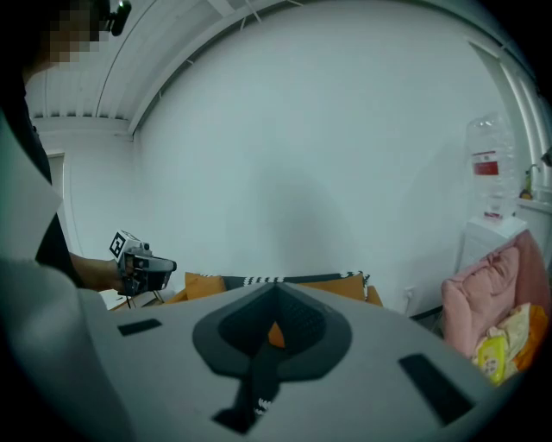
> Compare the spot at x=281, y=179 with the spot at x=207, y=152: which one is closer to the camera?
The spot at x=281, y=179
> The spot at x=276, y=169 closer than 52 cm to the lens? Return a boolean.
False
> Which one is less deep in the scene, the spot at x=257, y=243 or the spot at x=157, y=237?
The spot at x=257, y=243
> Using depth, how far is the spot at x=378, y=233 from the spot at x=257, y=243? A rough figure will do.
69 cm
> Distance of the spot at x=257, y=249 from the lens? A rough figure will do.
83 cm
